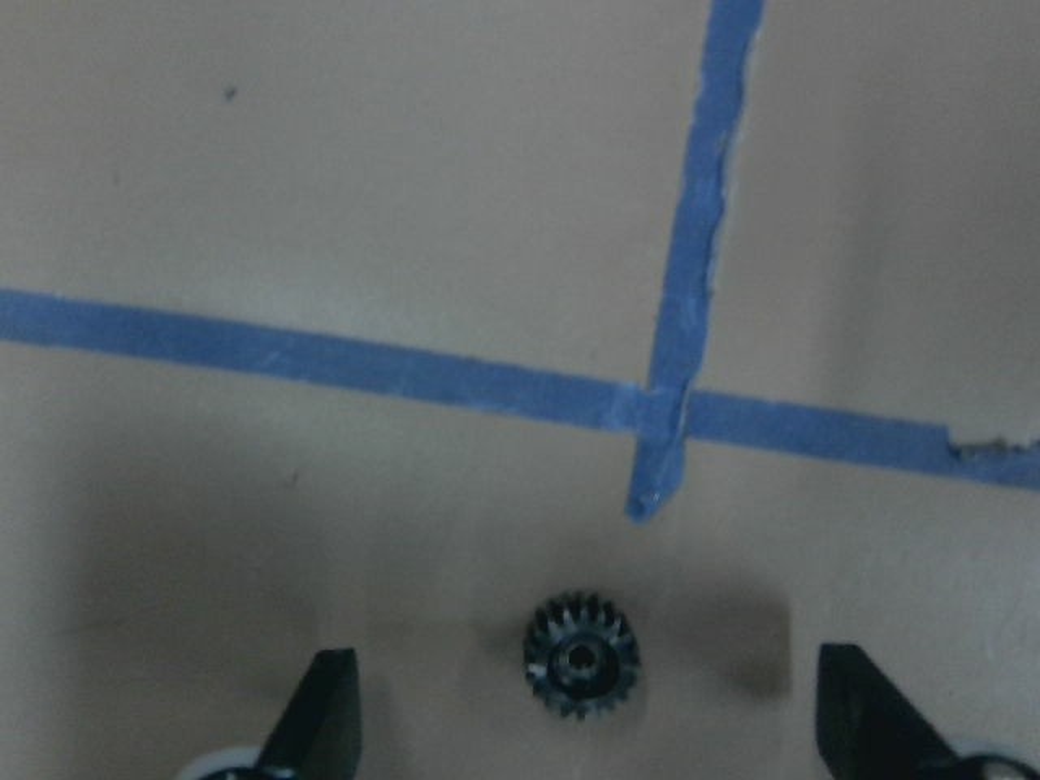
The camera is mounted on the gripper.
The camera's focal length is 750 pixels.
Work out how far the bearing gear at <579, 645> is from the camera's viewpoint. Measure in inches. 5.8
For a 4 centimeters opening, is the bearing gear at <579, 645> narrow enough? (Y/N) Y
